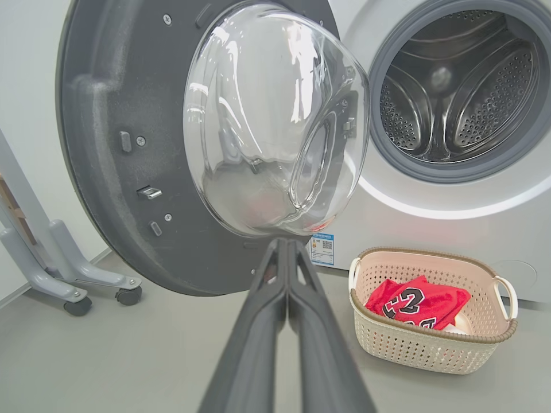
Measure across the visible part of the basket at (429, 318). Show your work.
True size ≈ 25.4 cm
Edges: (423, 368), (439, 252)
Size in the image = sqrt((439 - 423)^2 + (368 - 252)^2) = 117 px
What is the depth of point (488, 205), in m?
0.57
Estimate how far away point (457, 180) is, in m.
0.58
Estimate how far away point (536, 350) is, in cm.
57.0
